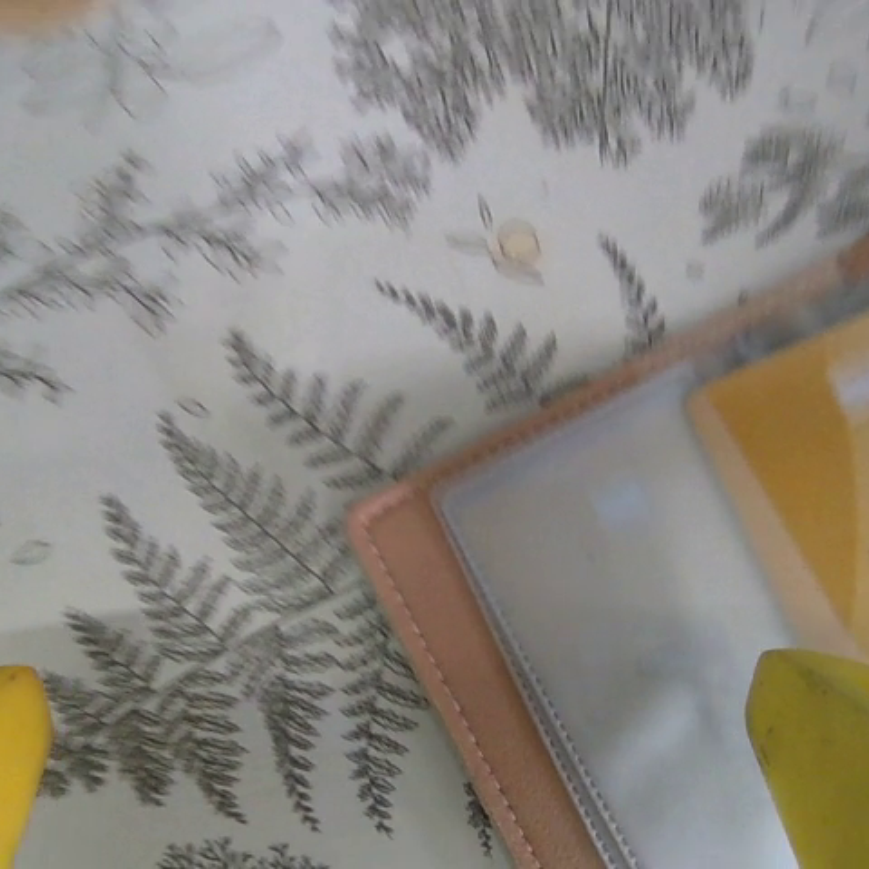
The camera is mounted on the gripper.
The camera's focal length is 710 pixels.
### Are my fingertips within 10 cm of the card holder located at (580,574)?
yes

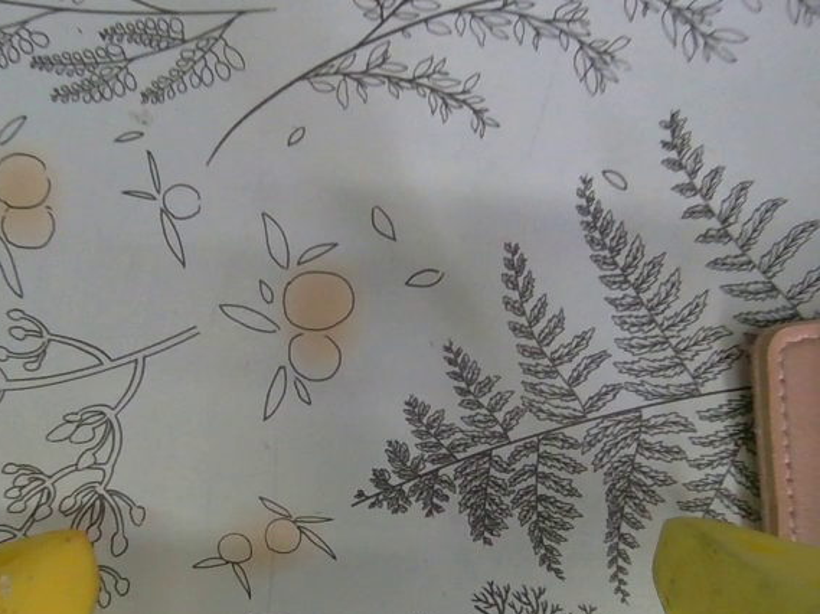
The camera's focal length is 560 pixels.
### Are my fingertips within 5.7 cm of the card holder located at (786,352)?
no

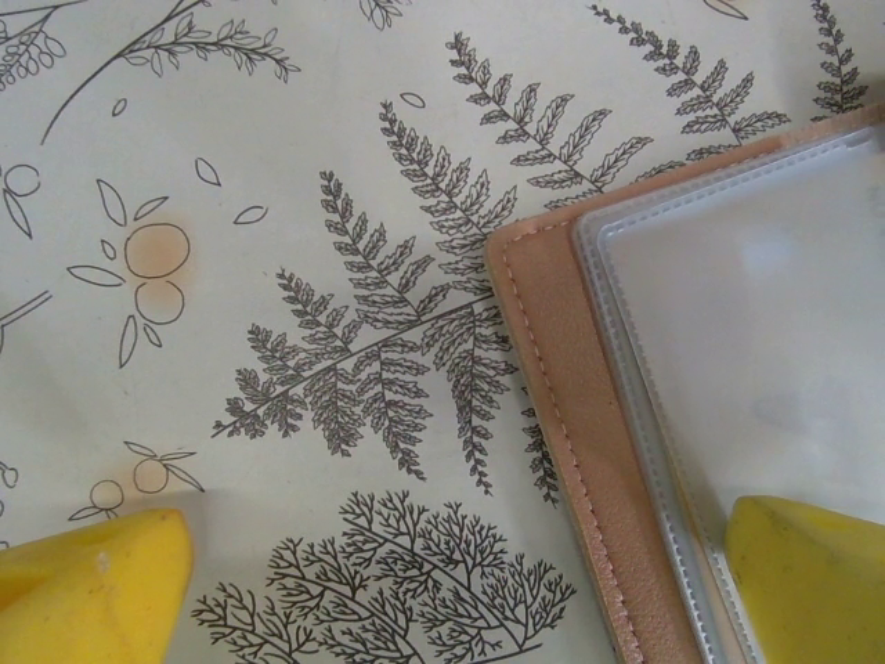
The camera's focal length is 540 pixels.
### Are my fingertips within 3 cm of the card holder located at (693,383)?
no

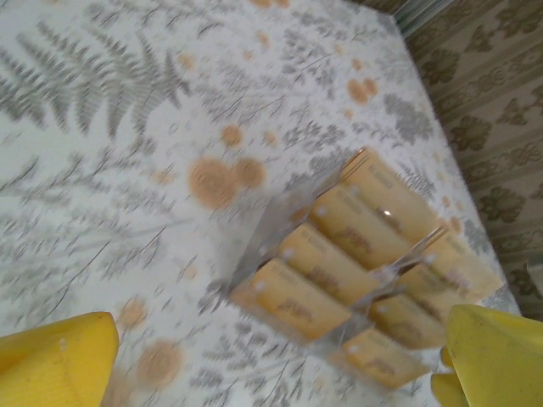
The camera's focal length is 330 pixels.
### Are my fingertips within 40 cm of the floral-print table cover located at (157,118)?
yes

